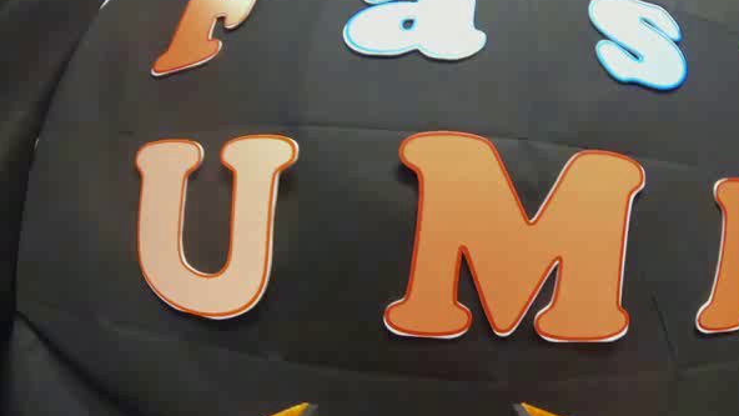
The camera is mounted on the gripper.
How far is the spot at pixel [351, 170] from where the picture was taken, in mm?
610 mm
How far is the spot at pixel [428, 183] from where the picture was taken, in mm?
578 mm
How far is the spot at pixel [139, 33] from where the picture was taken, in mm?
764 mm
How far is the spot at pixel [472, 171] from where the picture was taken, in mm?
572 mm
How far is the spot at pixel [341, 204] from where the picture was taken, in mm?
606 mm
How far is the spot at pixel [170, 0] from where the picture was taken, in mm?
775 mm
